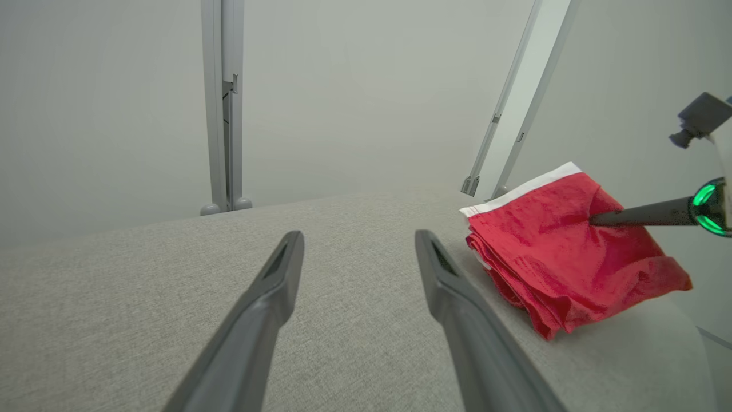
* **proximity winner the spot at <478, 141> vs the spot at <285, 395>:** the spot at <285, 395>
* **distant one of the spot at <177, 270>, the spot at <155, 46>:** the spot at <155, 46>
* **far object the spot at <313, 282> vs the spot at <306, 159>:** the spot at <306, 159>
